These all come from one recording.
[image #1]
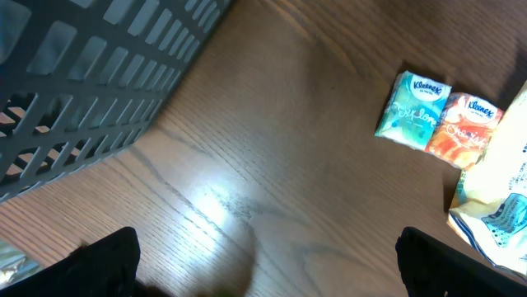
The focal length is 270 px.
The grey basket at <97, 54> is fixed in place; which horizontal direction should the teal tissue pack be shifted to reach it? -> left
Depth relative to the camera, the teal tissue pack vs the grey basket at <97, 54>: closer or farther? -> farther
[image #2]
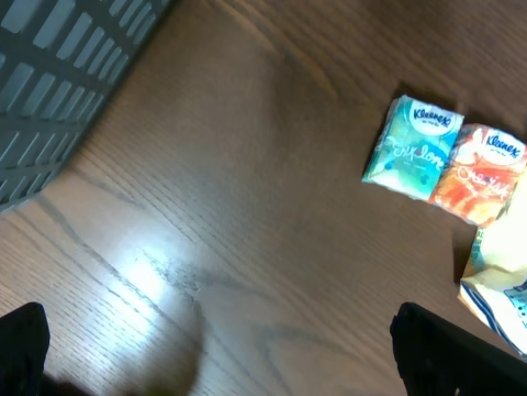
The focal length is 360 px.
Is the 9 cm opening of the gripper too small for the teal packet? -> nope
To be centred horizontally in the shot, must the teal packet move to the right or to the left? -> left
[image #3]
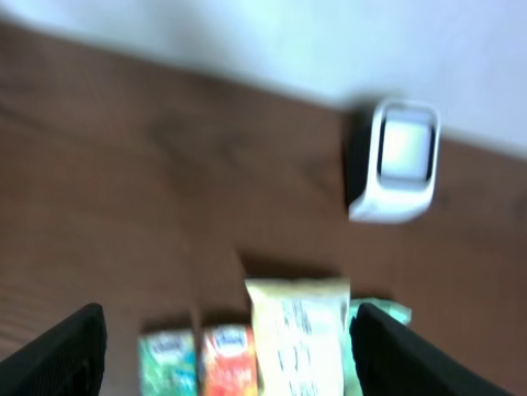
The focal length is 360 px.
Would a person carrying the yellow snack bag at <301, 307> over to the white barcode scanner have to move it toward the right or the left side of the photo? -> right
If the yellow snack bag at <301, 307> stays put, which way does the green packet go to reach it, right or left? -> right
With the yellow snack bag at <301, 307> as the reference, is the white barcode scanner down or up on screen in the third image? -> up
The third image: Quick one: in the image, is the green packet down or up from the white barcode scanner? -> down
